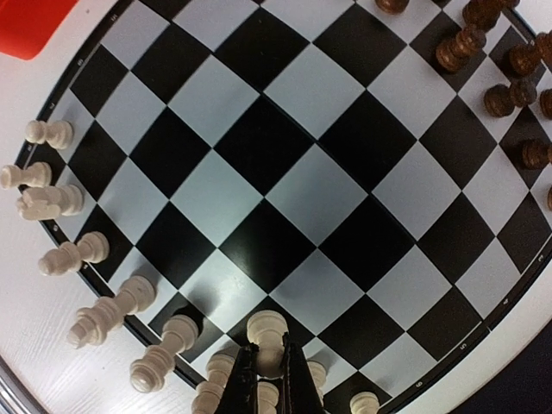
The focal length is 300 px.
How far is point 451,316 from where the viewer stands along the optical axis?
0.403ft

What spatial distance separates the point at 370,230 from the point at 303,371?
0.07 meters

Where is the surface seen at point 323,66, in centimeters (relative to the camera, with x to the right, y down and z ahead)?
(2.3, -6.1, 11.7)

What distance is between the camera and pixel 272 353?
8.8cm

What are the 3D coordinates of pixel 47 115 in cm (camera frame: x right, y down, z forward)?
(-13.4, -5.6, 13.8)

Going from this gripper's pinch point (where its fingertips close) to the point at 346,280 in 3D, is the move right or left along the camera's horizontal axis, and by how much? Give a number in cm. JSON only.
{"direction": "right", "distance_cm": 3.5}

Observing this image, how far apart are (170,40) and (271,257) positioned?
115 mm

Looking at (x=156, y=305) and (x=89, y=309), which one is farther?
(x=156, y=305)

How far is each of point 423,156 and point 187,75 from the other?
0.370ft

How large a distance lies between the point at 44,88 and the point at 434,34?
238 mm

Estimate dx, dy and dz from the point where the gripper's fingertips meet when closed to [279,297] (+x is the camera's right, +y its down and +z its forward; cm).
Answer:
(0.5, -1.1, 3.8)

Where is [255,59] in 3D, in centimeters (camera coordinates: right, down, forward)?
(-0.6, -6.5, 12.1)

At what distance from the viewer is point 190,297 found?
13.7 cm

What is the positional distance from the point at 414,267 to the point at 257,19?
0.14 metres

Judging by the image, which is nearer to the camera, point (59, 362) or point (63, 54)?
point (63, 54)

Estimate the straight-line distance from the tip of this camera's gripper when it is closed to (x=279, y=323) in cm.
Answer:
1.7

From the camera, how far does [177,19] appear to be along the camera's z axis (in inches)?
4.84

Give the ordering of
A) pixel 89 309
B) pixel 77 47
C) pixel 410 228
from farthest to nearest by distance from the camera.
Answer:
pixel 77 47
pixel 410 228
pixel 89 309

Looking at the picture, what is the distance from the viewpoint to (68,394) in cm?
18.4

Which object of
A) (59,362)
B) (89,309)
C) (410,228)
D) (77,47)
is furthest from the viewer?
(59,362)

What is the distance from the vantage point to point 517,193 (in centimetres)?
11.2

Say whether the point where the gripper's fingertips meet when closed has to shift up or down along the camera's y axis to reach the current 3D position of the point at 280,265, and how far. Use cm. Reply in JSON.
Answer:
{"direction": "up", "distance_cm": 2.6}

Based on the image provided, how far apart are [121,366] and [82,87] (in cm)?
18.2

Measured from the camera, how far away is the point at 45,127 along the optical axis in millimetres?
118

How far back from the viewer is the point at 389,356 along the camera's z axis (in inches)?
5.08

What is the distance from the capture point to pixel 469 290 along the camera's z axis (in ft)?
0.40
